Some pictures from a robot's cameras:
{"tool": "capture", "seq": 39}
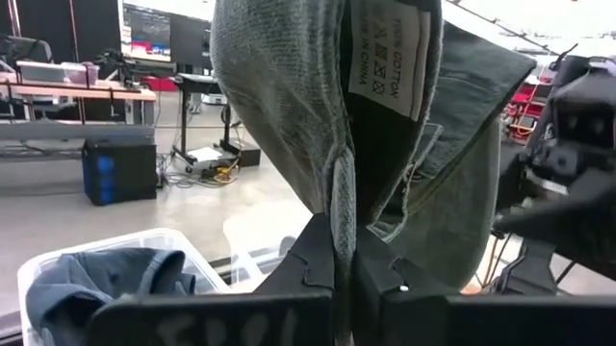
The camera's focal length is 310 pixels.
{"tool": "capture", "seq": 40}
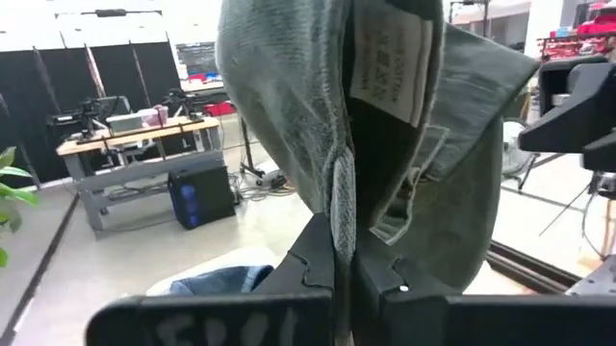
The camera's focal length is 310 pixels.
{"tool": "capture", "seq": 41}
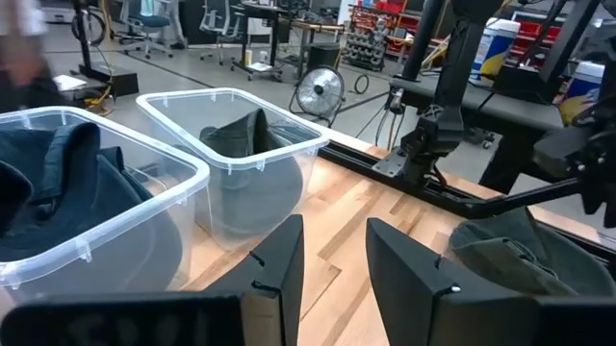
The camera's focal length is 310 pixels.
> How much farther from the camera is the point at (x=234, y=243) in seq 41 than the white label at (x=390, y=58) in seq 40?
13.6 in
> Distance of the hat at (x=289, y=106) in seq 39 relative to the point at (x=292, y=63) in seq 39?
0.6 in
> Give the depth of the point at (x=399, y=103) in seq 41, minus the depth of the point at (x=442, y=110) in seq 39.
32.4 in
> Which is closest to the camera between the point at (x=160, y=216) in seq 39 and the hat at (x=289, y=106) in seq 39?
the hat at (x=289, y=106) in seq 39
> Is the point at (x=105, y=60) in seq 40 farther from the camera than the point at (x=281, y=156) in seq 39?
yes
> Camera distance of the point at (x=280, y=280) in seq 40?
2.5 in
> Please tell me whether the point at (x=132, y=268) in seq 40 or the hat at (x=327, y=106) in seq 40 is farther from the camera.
the point at (x=132, y=268) in seq 40
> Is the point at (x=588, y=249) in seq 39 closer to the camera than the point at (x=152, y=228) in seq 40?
yes
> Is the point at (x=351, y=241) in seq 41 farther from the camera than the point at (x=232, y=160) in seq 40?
no
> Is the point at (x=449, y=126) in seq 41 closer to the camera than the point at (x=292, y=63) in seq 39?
no
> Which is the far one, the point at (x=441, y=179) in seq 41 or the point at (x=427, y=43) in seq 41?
the point at (x=427, y=43) in seq 41
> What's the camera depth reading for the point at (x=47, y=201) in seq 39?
84.4 in
